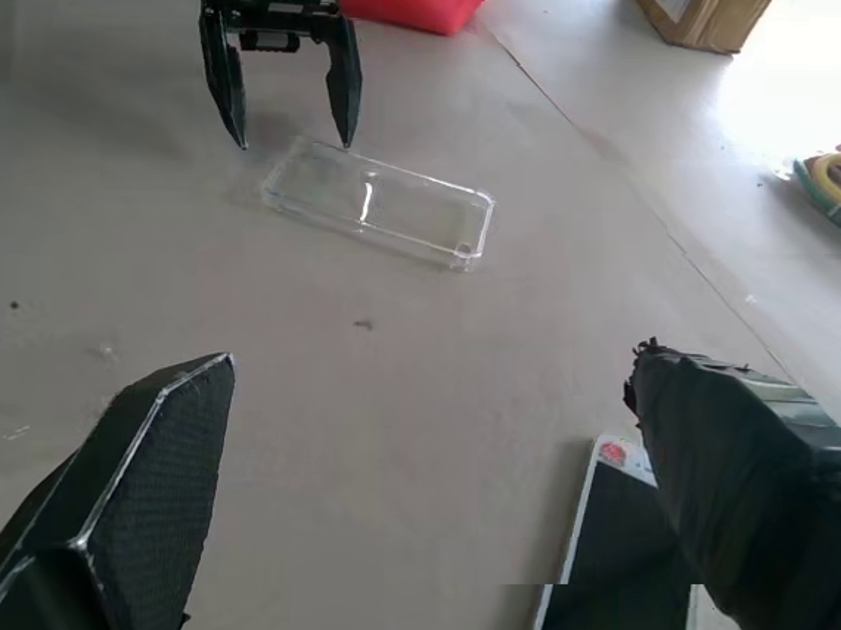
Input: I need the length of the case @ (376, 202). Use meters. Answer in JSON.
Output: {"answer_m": 0.126}
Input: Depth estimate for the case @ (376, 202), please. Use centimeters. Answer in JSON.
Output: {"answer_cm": 32.6}
